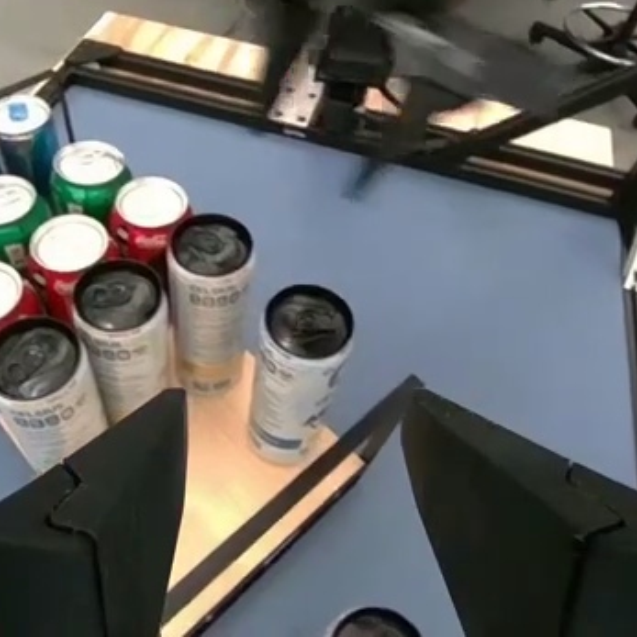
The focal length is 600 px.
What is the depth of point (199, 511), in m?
0.445
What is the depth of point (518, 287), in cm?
64.1
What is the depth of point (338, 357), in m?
0.352
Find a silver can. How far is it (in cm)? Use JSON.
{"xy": [300, 366], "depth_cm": 35.5}
